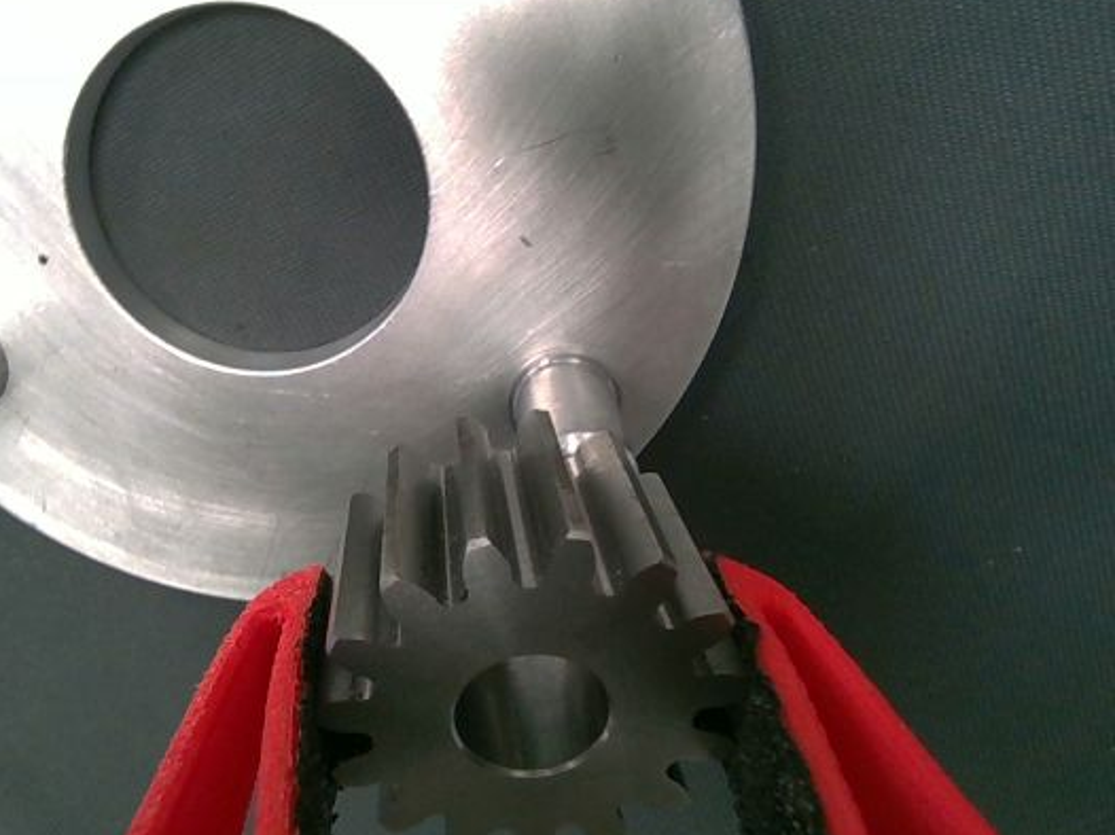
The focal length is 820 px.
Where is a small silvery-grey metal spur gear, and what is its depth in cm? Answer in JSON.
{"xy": [528, 626], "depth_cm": 7.4}
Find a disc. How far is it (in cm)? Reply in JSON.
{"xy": [547, 22], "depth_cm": 10.0}
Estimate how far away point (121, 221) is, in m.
0.12
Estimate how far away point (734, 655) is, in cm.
7.9
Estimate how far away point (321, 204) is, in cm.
11.6
